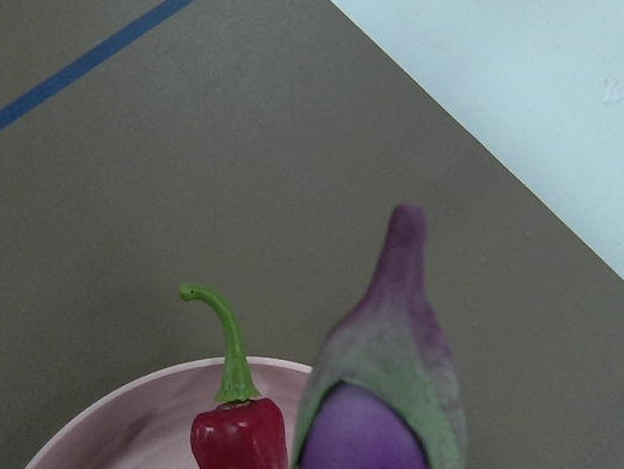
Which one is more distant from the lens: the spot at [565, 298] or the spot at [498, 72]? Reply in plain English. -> I think the spot at [498, 72].
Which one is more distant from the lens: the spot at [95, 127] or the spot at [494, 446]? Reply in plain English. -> I think the spot at [95, 127].
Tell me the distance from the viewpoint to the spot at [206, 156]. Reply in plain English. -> 291 millimeters or so.
